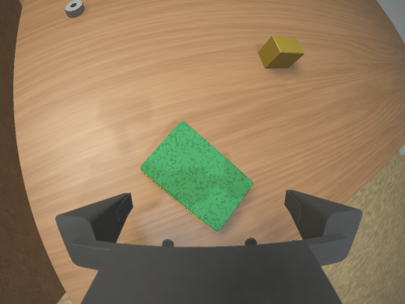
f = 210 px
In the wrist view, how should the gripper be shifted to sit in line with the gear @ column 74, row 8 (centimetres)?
Left 19.3 cm, up 21.9 cm
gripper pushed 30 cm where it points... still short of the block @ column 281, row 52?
No
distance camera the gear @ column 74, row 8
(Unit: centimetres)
~20.1 cm
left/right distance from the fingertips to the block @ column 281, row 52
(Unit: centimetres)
Right 9.6 cm
